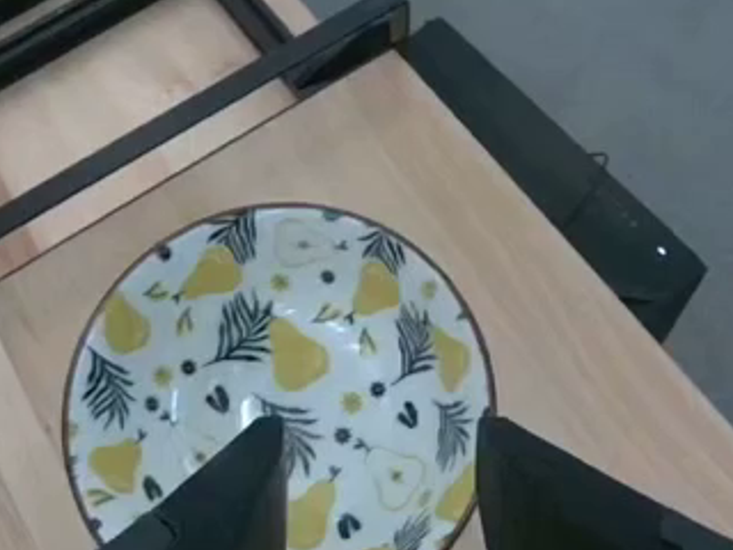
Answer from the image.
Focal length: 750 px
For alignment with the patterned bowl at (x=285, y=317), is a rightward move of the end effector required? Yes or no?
no
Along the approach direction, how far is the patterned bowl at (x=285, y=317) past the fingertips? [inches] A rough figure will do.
Still 6 inches.
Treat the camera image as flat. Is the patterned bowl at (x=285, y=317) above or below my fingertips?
The patterned bowl at (x=285, y=317) appears above the fingertips in the camera image.
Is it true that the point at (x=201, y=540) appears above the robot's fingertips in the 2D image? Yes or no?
No.
